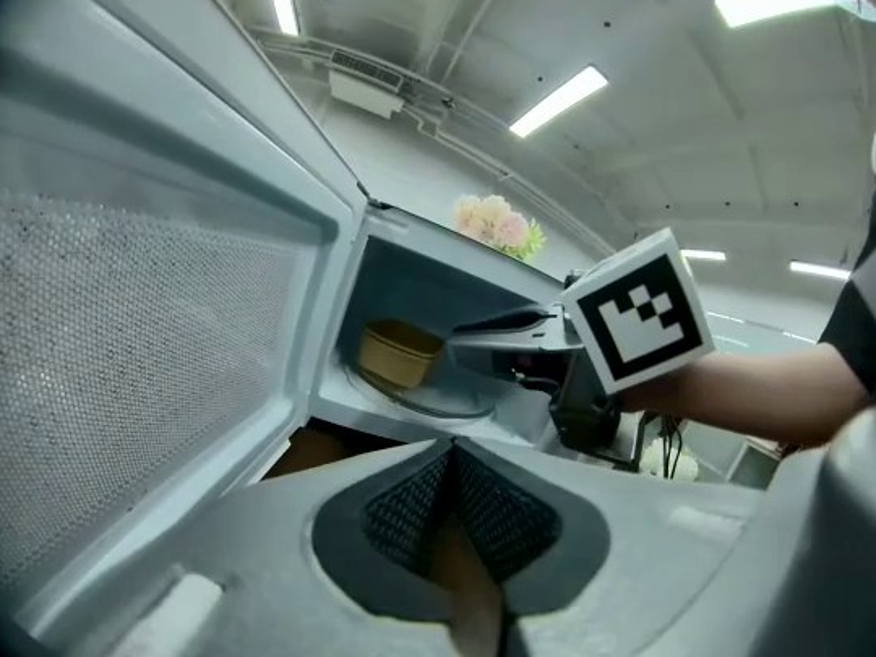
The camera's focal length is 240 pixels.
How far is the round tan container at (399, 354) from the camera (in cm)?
32.9
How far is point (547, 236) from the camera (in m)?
3.945
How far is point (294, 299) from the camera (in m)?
0.159
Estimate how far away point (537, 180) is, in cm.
327.7
